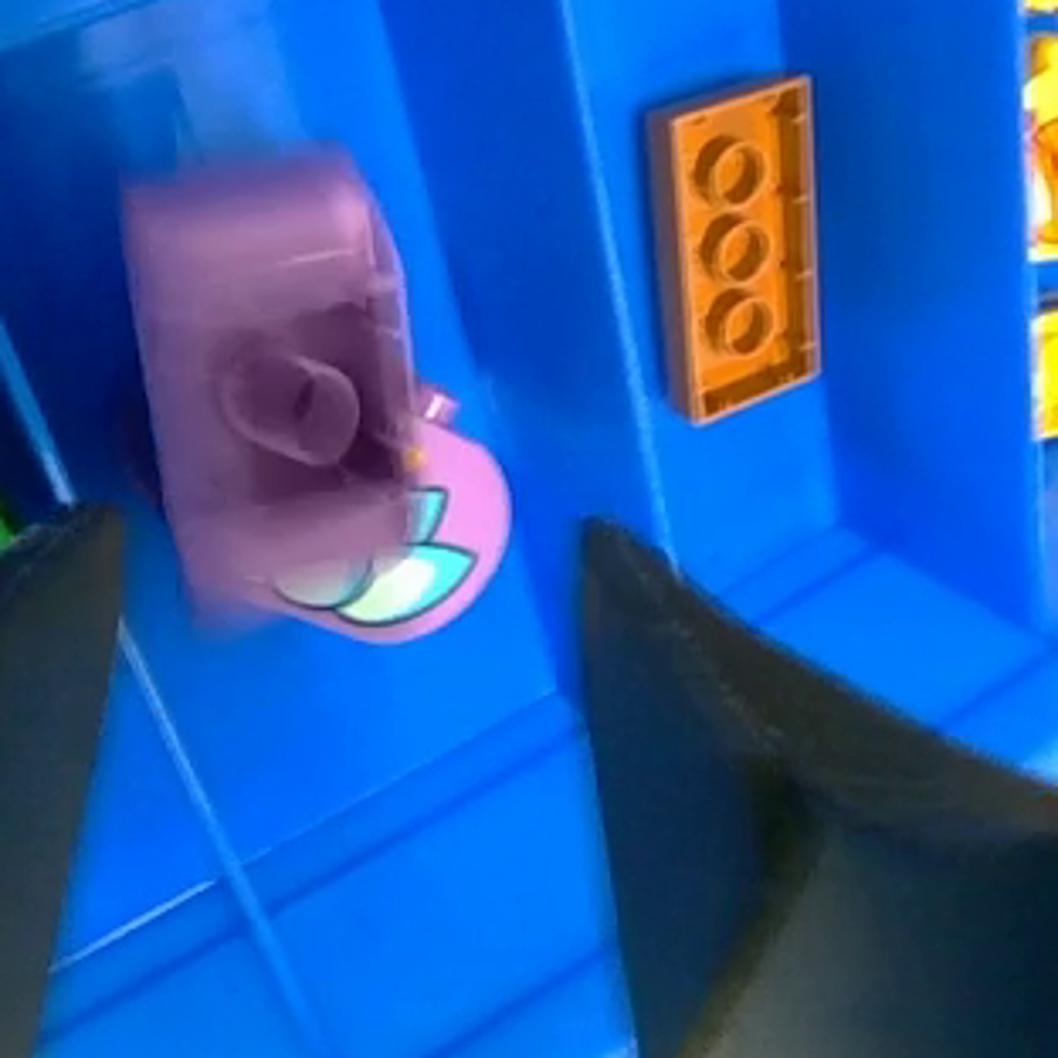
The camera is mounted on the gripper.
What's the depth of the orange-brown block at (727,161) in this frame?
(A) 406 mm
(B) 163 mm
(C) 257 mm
C
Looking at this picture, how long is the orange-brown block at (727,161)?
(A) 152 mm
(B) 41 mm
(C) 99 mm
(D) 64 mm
D
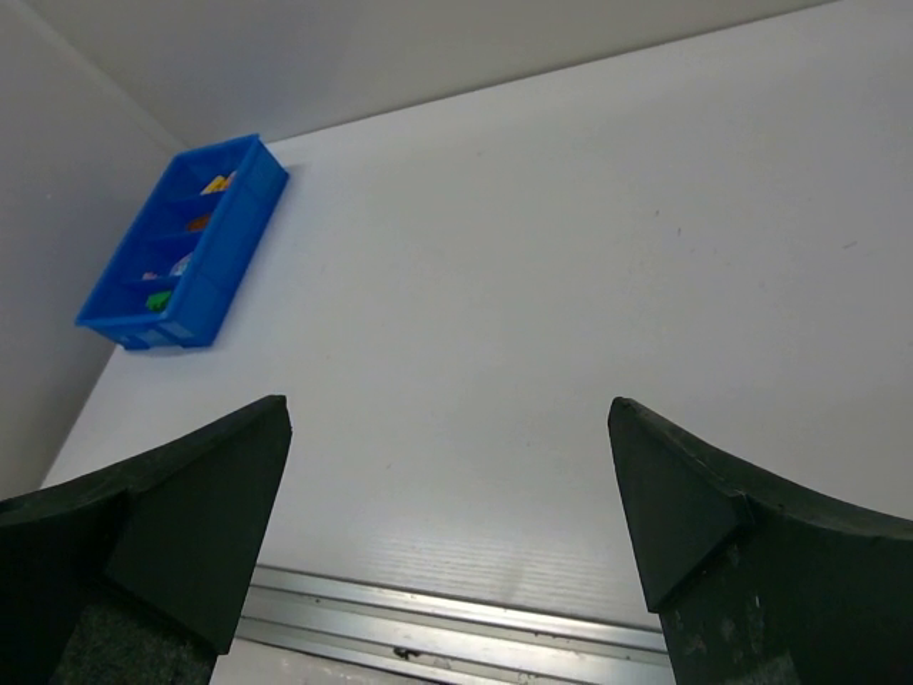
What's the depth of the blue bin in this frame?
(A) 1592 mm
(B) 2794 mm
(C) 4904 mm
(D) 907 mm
D
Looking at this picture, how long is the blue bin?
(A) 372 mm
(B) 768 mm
A
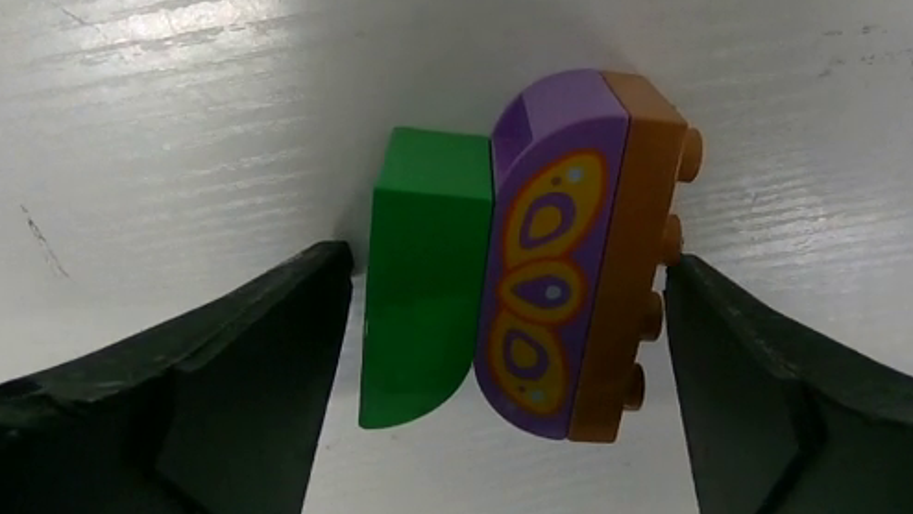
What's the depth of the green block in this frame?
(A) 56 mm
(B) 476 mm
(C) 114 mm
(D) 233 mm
C
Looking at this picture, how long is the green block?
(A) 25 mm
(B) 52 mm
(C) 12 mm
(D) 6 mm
B
